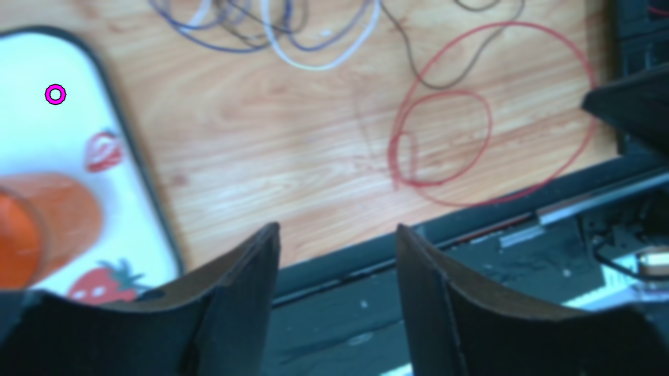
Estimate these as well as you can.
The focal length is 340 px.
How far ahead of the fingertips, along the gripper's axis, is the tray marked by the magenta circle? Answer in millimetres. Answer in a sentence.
The approach-axis offset between the TCP and the tray marked by the magenta circle is 165 mm.
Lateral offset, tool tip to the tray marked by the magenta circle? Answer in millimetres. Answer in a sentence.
Relative to the jaws, the side-to-side position of the tray marked by the magenta circle is 245 mm to the left.
